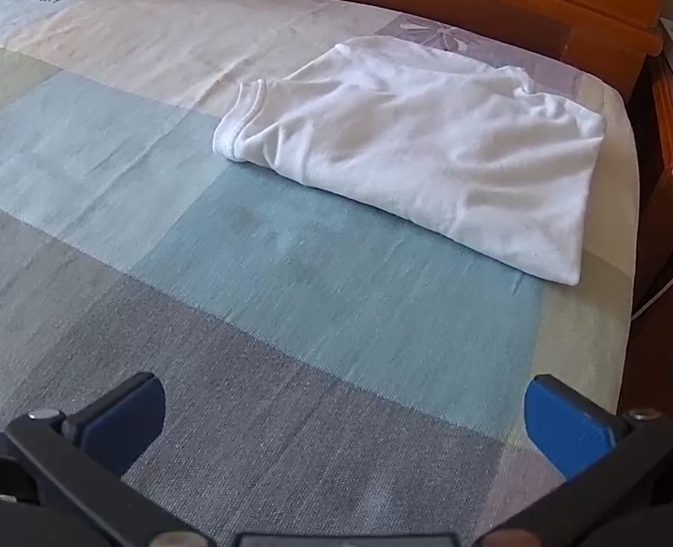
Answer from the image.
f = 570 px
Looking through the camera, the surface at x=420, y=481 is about 252 millimetres away.
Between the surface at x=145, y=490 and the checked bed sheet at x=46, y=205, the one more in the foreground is the surface at x=145, y=490.
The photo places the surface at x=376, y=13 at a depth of 620 millimetres.
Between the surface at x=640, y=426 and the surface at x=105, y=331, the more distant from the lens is the surface at x=105, y=331.
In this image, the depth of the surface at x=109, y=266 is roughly 318 millimetres.
